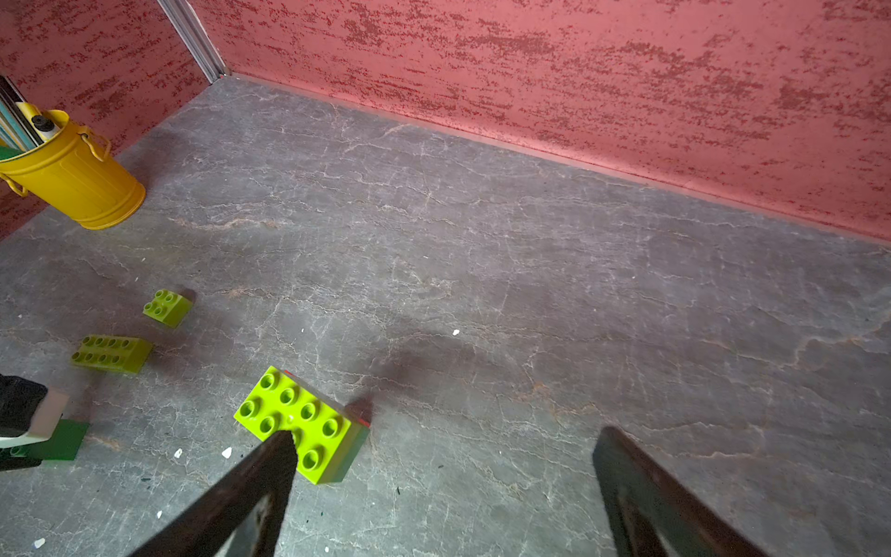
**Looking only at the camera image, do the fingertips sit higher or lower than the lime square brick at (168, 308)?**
In the camera image, the fingertips appear lower than the lime square brick at (168, 308).

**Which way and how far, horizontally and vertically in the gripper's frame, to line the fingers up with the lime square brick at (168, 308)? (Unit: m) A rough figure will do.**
You'd move 0.31 m left and 0.10 m down.

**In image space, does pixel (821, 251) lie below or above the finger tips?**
Pixel (821, 251) appears above the finger tips in the photo.

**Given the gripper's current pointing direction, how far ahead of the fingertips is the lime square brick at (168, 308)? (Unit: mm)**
Close to 234 mm.

